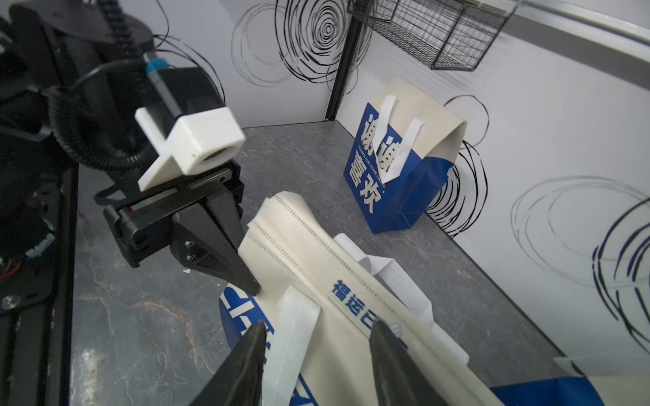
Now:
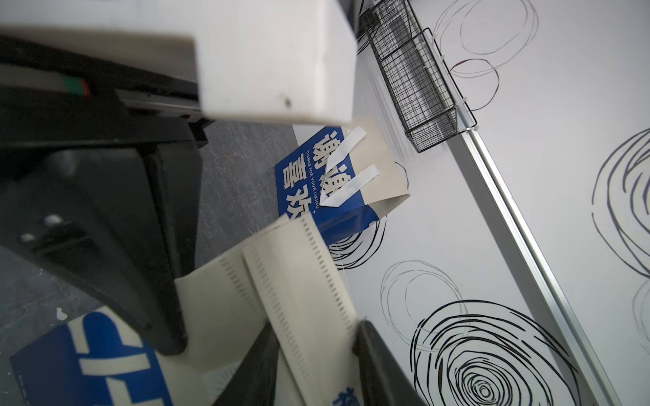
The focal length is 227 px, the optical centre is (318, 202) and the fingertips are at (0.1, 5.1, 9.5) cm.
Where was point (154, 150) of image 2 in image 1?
[207, 199]
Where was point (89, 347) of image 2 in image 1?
[229, 304]
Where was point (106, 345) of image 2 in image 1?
[233, 300]
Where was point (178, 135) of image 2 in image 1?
[214, 189]
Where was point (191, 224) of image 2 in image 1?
[237, 227]
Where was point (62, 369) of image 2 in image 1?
[226, 317]
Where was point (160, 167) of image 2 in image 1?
[211, 206]
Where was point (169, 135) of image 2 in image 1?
[210, 191]
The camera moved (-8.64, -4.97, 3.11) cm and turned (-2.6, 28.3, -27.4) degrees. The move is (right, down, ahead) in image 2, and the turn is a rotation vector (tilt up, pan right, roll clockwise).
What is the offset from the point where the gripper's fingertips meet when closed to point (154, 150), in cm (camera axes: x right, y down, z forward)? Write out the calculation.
Match in image 1: (207, 199)
Lens distortion: small
With the camera's turn undone = (207, 199) rotated by (2.6, -28.3, 27.4) degrees = (35, 71)
Disparity in x = 35 - 154 = -119 px
Pixels from centre = 35 - 318 = -283 px
Depth = (focal length * move right - pixels from centre * move ahead) / disparity = (227 * (-8.64) - (-283) * 3.11) / (-119) = (-1961.28 - (-880.13)) / (-119) = -1081.15 / (-119) = 9.1 cm
Right of the camera ≈ -6.6 cm
Down from the camera ≈ -1.9 cm
Offset = (right, down, depth) - fingertips = (-6.6, -1.9, 9.1) - (0.1, 5.1, 9.5) = (-6.7, -7.0, -0.4) cm
Between the fingers? no
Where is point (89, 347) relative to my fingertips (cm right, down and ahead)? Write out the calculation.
Match in image 1: (229, 304)
Lens distortion: small
With the camera's turn undone = (229, 304) rotated by (2.6, -28.3, 27.4) degrees = (-6, 228)
Disparity in y = 228 - 347 = -119 px
Pixels from centre = 228 - 202 = 26 px
Depth = (focal length * move down - pixels from centre * move ahead) / disparity = (227 * (-4.97) - 26 * 3.11) / (-119) = (-1128.19 - 80.86) / (-119) = -1209.05 / (-119) = 10.2 cm
Right of the camera ≈ -10.3 cm
Down from the camera ≈ 6.1 cm
Offset = (right, down, depth) - fingertips = (-10.3, 6.1, 10.2) - (0.1, 5.1, 9.5) = (-10.4, 1.0, 0.7) cm
Between the fingers? no
